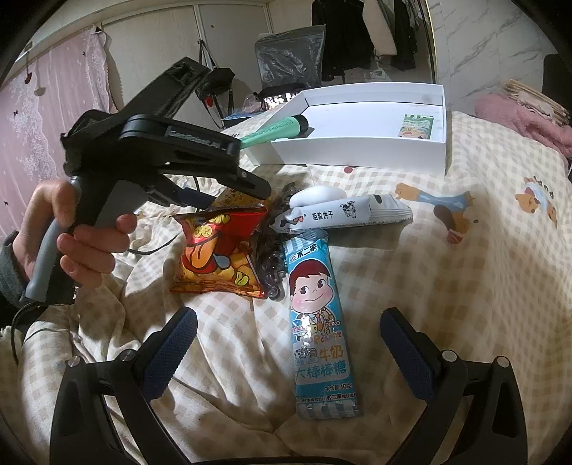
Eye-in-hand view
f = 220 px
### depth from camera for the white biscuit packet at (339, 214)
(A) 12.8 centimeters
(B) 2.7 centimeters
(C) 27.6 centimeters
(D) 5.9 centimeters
(A)

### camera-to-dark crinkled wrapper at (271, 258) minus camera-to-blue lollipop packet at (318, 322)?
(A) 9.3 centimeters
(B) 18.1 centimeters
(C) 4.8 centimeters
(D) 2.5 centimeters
(C)

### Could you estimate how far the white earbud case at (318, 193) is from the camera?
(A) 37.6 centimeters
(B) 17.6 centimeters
(B)

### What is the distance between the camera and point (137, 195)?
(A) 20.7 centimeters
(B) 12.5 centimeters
(B)

